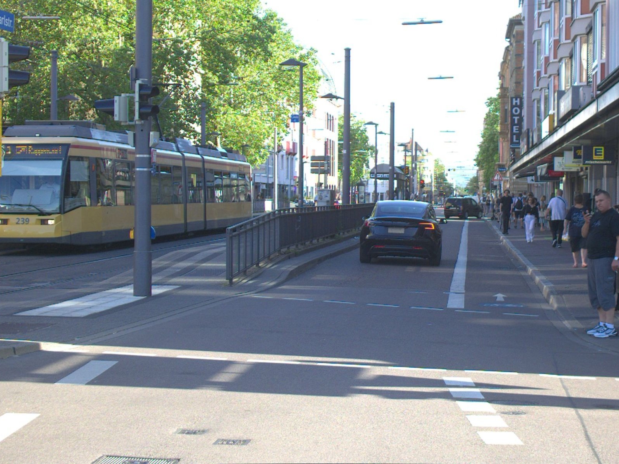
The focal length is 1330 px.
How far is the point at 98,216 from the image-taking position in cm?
3400

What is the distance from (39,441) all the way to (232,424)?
1.36m

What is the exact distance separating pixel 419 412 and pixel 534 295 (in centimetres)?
1231

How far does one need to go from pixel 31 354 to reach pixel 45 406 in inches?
113

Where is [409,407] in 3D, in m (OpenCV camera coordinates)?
(0.78, 1.35, 10.27)

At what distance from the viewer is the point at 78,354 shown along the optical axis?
12.6 meters

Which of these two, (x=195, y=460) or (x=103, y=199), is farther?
(x=103, y=199)

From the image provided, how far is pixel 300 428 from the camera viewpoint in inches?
356

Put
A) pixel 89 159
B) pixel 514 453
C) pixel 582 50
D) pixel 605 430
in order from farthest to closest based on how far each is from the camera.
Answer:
pixel 582 50 → pixel 89 159 → pixel 605 430 → pixel 514 453

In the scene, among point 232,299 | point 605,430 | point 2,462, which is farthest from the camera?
point 232,299

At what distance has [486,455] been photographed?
8.25 meters

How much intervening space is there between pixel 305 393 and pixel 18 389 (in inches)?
89.0

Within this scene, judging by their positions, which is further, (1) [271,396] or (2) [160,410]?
(1) [271,396]

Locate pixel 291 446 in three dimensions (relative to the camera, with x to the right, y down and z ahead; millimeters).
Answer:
(-111, 1361, 8480)

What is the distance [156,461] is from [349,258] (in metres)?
22.5

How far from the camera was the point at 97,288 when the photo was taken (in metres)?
20.8

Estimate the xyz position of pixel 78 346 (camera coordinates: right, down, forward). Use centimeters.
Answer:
(-232, 114, 1332)

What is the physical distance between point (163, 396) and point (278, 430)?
160 centimetres

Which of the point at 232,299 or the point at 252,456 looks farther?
the point at 232,299

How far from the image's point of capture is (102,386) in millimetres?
10788

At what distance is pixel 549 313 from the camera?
18891 mm

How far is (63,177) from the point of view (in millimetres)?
34153

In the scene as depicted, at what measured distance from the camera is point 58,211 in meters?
33.1
